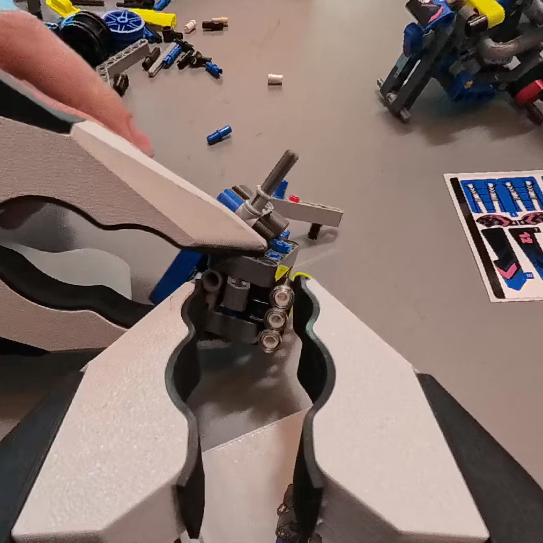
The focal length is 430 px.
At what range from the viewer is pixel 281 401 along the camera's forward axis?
172mm

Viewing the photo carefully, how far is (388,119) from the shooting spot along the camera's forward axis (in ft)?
0.932

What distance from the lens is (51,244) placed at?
0.223 meters

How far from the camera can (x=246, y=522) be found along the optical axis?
14.3cm

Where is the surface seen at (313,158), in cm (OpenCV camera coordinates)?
(2.3, -6.3, 26.3)

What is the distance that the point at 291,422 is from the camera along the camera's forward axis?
0.164m

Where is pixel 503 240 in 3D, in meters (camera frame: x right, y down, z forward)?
(0.114, -0.013, 0.224)

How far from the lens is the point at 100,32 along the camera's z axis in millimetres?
307

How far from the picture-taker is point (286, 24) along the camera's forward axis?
35.7 cm

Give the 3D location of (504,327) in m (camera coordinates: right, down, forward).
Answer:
(0.101, 0.026, 0.193)

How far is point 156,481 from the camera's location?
0.065 metres

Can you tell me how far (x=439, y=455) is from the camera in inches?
2.87
